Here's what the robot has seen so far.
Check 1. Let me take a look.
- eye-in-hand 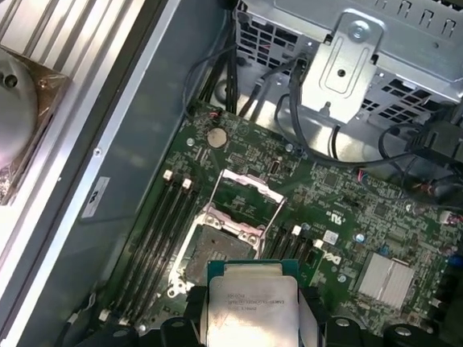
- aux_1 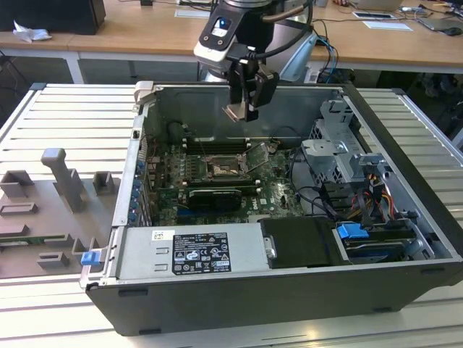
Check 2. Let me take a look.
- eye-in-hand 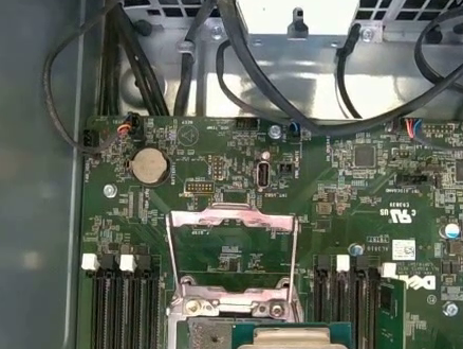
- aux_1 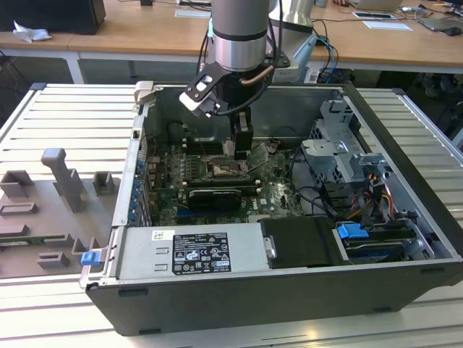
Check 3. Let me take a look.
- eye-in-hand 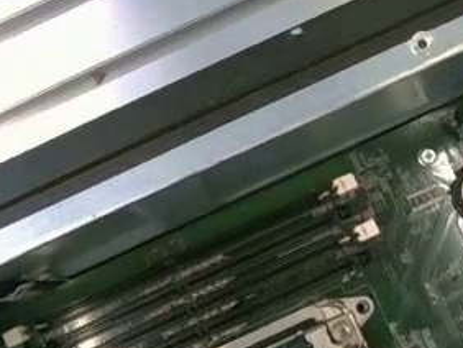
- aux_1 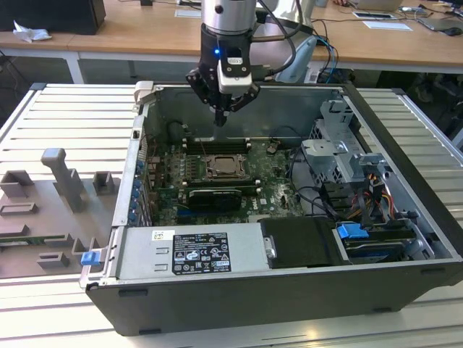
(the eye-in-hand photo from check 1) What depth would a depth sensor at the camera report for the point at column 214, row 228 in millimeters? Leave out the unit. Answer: 319
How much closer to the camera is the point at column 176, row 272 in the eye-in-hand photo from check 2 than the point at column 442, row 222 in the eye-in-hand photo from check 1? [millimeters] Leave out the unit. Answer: 82
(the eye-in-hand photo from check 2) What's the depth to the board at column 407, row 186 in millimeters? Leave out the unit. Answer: 232
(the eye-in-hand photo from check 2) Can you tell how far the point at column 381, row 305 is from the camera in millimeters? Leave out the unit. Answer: 212
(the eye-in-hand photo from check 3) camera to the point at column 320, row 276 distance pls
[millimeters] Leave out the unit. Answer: 272
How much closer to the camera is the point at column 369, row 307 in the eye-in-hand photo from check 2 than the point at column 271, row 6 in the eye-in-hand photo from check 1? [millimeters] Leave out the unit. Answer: 36
